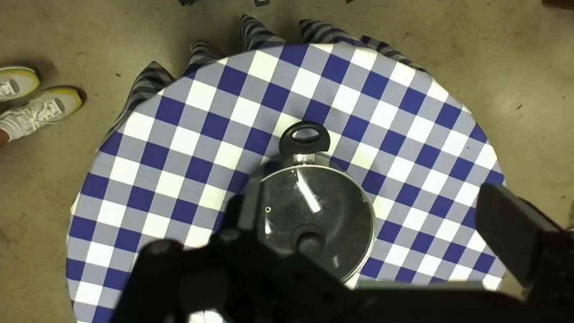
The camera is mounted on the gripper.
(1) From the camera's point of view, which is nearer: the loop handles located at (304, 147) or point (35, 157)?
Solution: The loop handles located at (304, 147).
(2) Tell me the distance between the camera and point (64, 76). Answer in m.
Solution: About 1.33 m.
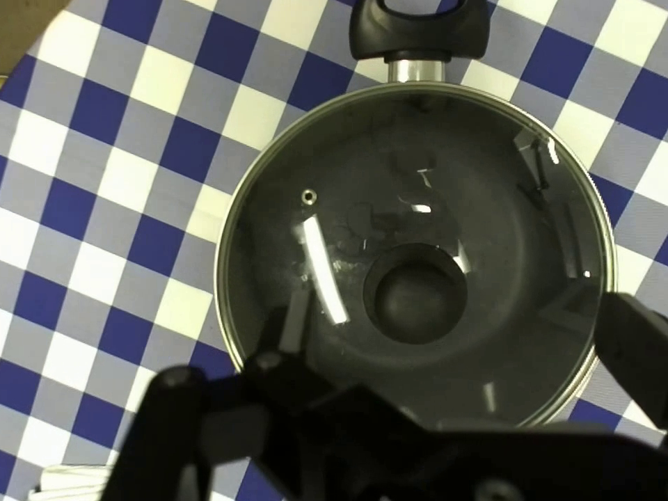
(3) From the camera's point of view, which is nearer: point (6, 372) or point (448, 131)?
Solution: Point (448, 131).
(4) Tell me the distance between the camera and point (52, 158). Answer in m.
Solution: About 0.45 m.
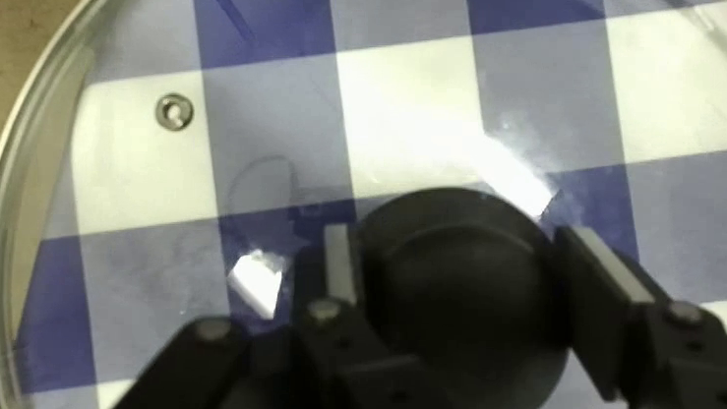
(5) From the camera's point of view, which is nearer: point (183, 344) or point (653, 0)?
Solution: Point (183, 344).
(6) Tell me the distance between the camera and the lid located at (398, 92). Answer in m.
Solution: About 0.22 m.
